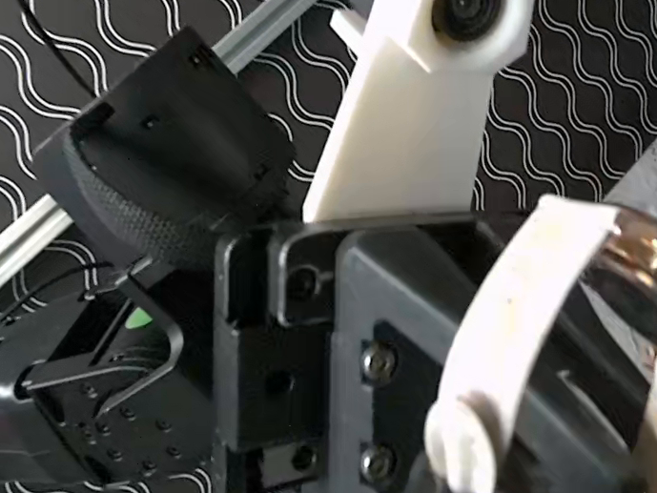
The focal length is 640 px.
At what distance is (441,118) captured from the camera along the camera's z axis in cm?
17.0

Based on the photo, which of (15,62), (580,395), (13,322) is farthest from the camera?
(15,62)

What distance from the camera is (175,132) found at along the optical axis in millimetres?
216

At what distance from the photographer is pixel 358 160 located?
0.565 feet

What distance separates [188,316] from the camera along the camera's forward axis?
0.258m

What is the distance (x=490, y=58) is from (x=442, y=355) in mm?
68

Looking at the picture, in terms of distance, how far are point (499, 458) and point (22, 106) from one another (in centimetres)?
62.9

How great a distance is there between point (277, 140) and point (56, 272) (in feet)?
1.652

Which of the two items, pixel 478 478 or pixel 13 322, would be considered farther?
pixel 13 322

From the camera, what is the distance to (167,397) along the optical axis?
0.258 meters

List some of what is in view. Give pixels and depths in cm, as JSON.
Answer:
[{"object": "white strap", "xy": [505, 314], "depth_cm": 8.9}]

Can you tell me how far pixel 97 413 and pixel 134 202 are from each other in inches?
3.63

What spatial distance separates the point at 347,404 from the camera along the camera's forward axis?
0.158 meters

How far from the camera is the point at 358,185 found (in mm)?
177

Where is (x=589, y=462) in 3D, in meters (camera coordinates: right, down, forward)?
(0.043, 0.033, 0.105)

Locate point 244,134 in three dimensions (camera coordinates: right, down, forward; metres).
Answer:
(-0.026, -0.037, 0.226)

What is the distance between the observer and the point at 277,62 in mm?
661

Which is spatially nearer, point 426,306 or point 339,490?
point 426,306
